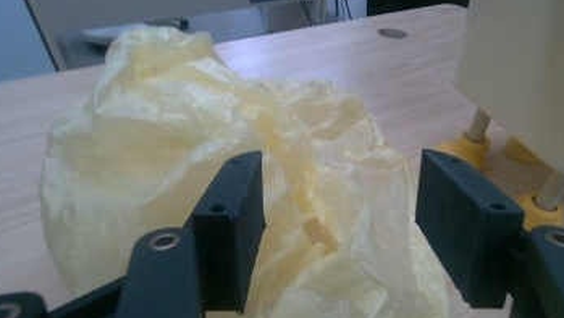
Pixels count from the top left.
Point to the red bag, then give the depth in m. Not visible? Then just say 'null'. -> null
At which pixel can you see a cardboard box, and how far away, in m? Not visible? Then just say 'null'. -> null
